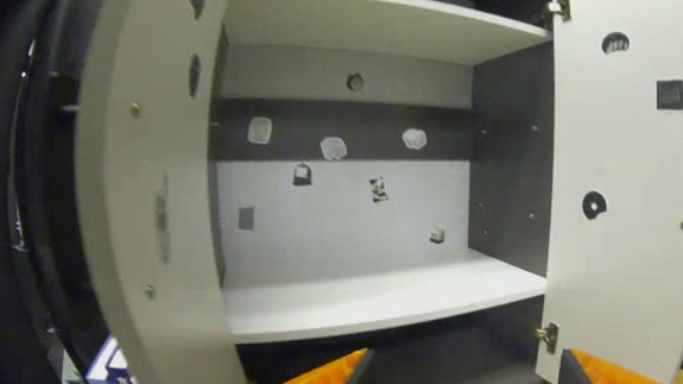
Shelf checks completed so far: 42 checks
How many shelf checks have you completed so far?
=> I have completed 42 checks so far.
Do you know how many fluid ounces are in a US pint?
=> 16 US fluid ounces
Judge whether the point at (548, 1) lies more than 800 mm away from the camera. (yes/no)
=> no
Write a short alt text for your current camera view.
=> An open cabinet with white shelves and small patches scattered over its back panel and doors.
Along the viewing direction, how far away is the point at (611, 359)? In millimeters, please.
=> 358 mm
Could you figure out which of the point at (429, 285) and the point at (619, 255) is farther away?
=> the point at (429, 285)
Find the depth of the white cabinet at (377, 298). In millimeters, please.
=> 514 mm
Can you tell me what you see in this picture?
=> I see an open white cabinet with an empty shelf, a dark band across its back panel, and various small stickers or patches on the back and doors, with orange gripper tips at the bottom edge.
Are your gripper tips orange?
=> Yes, the tips of my gripper are orange.
